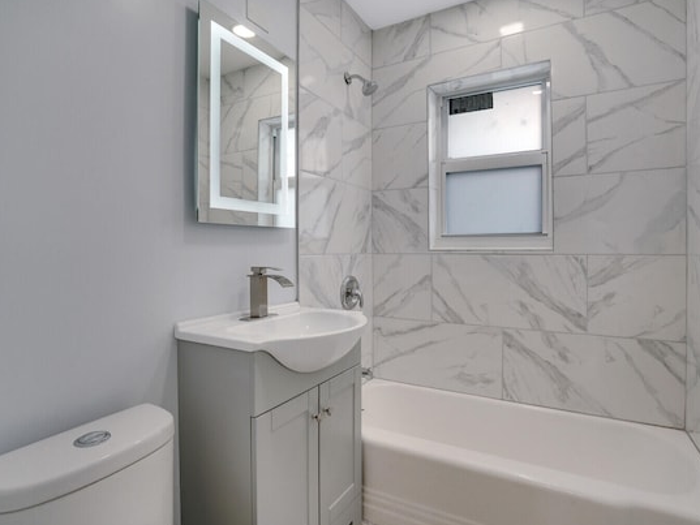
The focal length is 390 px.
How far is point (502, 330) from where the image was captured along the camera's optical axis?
2.15m

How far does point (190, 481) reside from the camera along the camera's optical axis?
122cm

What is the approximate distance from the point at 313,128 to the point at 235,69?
55 cm

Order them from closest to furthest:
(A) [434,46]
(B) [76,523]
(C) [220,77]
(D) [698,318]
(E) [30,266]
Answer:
(B) [76,523], (E) [30,266], (C) [220,77], (D) [698,318], (A) [434,46]

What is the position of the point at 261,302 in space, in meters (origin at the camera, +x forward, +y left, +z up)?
(1.48, 0.34, -0.15)

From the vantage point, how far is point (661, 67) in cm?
180

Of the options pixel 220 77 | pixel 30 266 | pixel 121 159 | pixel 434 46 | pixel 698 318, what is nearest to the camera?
pixel 30 266

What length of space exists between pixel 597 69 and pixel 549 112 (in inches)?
10.5

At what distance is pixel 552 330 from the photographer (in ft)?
6.68

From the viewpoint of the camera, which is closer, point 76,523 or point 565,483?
point 76,523

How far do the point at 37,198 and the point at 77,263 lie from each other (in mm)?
180

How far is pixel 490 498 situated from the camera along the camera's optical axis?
148 cm

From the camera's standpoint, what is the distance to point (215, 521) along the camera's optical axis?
46.0 inches

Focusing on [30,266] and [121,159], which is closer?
[30,266]

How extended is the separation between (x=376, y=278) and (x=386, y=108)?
1.07 m

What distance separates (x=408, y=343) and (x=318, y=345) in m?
1.34

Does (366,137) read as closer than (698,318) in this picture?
No

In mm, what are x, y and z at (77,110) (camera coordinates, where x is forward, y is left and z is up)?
(987, 702, 393)

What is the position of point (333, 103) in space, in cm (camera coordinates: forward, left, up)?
(208, 9, 85)

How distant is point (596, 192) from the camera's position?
1934 mm

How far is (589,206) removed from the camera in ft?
6.38

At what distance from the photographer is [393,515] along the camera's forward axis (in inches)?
65.5

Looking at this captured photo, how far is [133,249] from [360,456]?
1.22 meters
